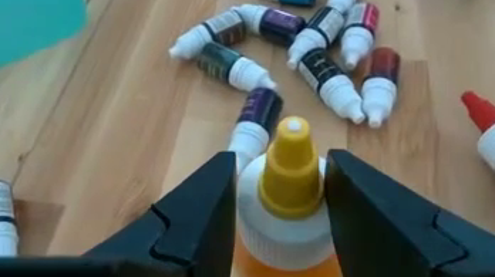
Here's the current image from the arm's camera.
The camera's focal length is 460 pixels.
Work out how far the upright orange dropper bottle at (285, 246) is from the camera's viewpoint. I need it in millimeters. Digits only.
101

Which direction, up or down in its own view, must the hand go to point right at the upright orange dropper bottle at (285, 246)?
down

